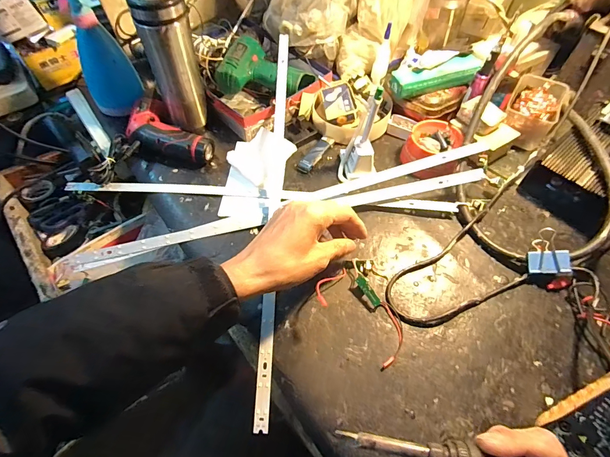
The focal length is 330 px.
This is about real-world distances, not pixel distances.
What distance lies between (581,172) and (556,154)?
38 mm

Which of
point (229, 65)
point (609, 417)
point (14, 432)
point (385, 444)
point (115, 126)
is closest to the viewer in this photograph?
point (385, 444)

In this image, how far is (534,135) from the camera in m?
0.509

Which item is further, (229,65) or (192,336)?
(229,65)

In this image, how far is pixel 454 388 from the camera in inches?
13.78

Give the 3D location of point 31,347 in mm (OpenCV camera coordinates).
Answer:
(-199, 87, 241)

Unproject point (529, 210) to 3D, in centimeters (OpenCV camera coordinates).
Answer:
(32.6, -2.6, 48.0)

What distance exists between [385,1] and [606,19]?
1.082 feet

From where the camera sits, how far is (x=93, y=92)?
0.561m

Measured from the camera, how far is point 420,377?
1.165 feet

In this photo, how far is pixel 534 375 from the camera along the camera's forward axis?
1.165 ft

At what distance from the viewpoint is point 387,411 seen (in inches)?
13.32

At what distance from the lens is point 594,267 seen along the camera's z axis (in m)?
0.426

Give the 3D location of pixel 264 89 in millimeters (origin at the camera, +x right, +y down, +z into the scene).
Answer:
(-72, -250, 594)

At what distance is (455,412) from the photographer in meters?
0.336

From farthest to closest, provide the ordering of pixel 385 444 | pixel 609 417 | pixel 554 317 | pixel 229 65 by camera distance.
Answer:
pixel 229 65 > pixel 554 317 > pixel 609 417 > pixel 385 444

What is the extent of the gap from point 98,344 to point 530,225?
1.737 ft

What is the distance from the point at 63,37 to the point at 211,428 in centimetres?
73.1

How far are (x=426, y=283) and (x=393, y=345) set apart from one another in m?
0.092

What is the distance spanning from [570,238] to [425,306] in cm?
23.5

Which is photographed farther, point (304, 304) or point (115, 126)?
point (115, 126)

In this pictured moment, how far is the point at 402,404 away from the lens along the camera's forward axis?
341 mm

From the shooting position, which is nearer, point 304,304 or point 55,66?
point 304,304
